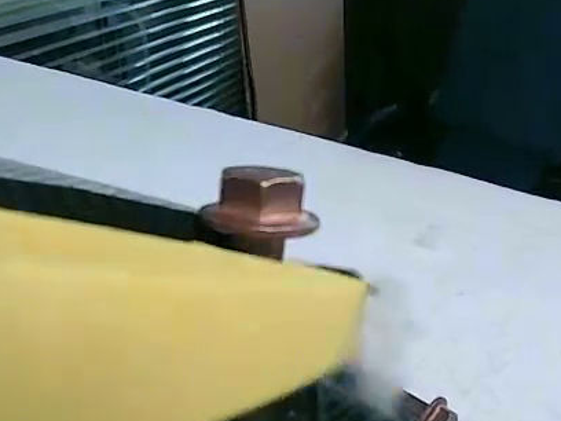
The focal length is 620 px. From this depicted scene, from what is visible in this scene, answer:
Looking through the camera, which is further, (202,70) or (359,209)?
(202,70)

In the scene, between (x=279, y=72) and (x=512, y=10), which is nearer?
(x=512, y=10)

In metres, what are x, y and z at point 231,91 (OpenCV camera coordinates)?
(-0.089, -0.217, 1.152)

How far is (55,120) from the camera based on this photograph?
0.495 m

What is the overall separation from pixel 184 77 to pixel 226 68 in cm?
7.6

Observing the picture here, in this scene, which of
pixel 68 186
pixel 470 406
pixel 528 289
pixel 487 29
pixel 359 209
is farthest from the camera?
pixel 487 29

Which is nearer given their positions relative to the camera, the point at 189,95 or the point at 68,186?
the point at 68,186

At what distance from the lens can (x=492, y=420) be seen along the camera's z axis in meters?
0.250

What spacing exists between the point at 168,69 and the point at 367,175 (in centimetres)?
74.3

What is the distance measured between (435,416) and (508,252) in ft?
0.493

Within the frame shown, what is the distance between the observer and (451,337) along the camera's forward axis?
0.291m

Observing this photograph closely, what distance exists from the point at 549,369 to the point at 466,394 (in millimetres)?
44

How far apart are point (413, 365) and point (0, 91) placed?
1.429 feet

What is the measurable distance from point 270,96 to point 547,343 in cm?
94.4

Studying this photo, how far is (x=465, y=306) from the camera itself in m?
0.311

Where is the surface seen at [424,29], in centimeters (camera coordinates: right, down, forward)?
(12.5, -15.7, 55.8)

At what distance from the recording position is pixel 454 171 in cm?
48.3

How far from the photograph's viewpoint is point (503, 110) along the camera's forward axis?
1.475ft

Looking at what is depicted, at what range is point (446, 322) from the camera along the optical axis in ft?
0.985

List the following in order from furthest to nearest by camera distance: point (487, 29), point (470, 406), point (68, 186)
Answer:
point (487, 29)
point (470, 406)
point (68, 186)

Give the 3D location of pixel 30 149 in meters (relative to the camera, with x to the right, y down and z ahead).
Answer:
(-0.179, -0.044, 0.448)

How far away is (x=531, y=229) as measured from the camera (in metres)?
0.376

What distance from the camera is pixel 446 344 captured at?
28.7 centimetres
